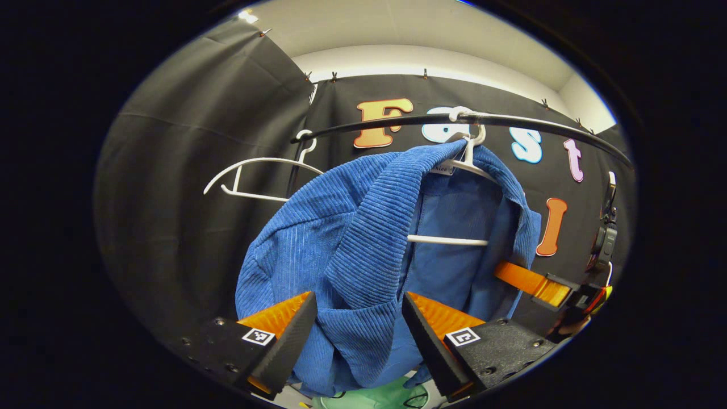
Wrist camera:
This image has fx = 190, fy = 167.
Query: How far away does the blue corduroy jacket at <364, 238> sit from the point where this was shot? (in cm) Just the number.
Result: 13.1
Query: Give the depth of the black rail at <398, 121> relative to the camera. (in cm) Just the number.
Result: 24.0
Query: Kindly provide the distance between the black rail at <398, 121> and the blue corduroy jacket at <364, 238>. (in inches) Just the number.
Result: 8.3
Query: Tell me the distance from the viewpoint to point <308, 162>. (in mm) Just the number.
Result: 862
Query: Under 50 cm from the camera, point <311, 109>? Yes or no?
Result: No
